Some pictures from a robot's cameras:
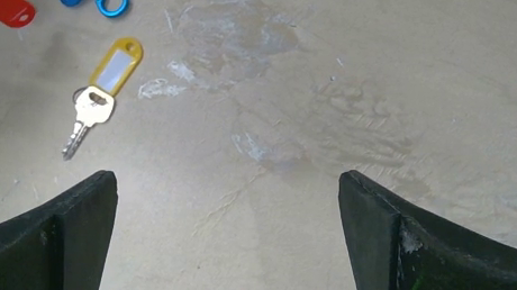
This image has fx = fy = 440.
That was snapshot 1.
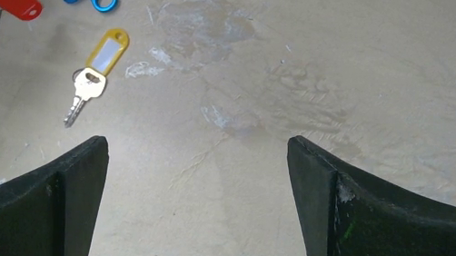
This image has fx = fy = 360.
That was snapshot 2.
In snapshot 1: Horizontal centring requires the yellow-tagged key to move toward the right.
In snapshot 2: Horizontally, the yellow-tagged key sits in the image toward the left.
